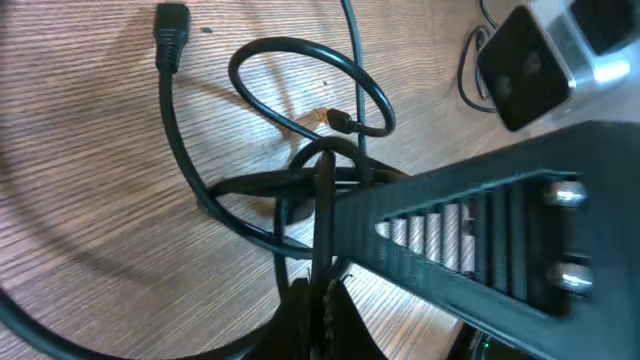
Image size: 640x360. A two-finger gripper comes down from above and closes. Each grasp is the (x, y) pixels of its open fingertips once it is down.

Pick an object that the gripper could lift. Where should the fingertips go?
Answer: [[340, 158], [348, 90]]

